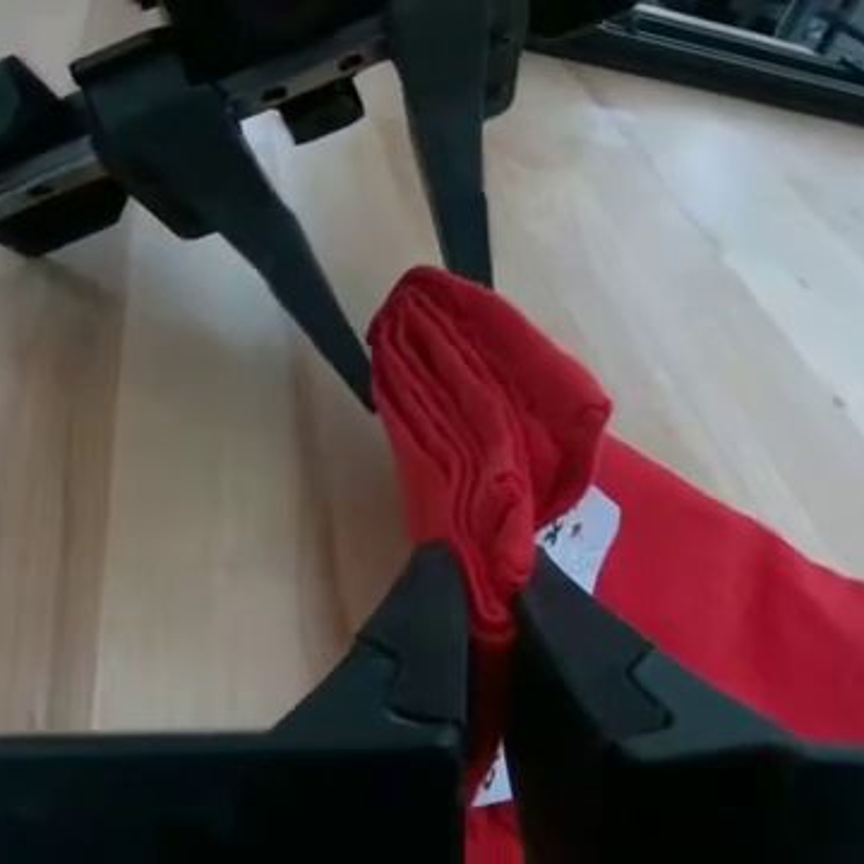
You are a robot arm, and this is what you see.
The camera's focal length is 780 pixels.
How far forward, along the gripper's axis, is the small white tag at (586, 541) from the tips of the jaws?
6.6 cm
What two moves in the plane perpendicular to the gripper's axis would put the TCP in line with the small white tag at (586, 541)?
3.0 cm to the right, 3.1 cm down
